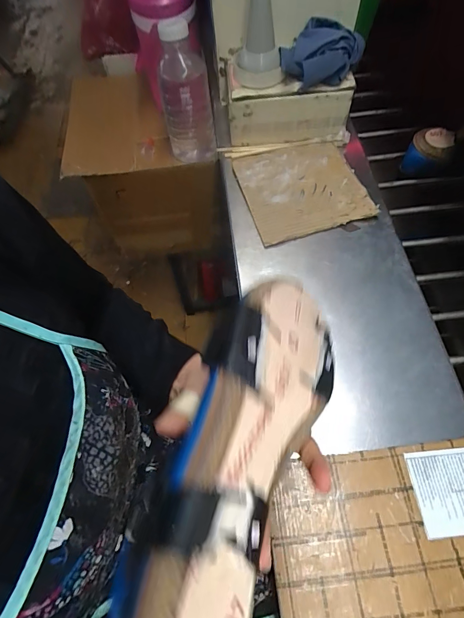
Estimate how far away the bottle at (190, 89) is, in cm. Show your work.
Edges: (174, 18), (194, 163)
True span: about 26.0 cm
Span in the image = sqrt((194 - 174)^2 + (163 - 18)^2) = 146 px
Focal length: about 360 px
Distance = focal length * true span / span in the image = 360 * 26.0 / 146 = 64.1 cm
